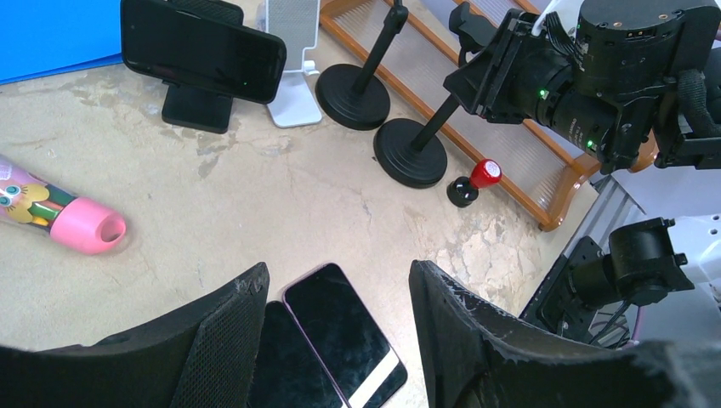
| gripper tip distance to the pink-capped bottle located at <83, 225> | 26.0 centimeters. |
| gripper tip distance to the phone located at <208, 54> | 31.5 centimeters. |
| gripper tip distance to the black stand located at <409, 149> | 38.0 centimeters. |
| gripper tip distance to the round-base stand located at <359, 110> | 38.9 centimeters. |
